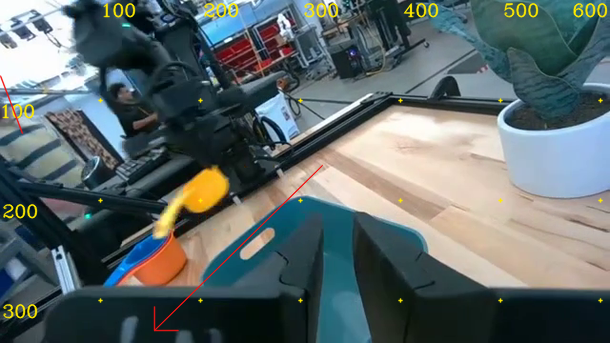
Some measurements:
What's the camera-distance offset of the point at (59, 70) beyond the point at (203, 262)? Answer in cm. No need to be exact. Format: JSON {"estimate_cm": 349}
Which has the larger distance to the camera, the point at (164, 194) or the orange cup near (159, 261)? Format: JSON {"estimate": "point at (164, 194)"}
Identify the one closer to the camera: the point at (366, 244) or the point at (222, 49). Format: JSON {"estimate": "point at (366, 244)"}
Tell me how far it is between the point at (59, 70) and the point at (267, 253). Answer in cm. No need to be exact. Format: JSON {"estimate_cm": 506}
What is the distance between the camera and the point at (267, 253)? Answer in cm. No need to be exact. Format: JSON {"estimate_cm": 36}
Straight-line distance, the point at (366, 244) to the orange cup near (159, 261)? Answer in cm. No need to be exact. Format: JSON {"estimate_cm": 50}
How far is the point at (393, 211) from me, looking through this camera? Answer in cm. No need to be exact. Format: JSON {"estimate_cm": 40}
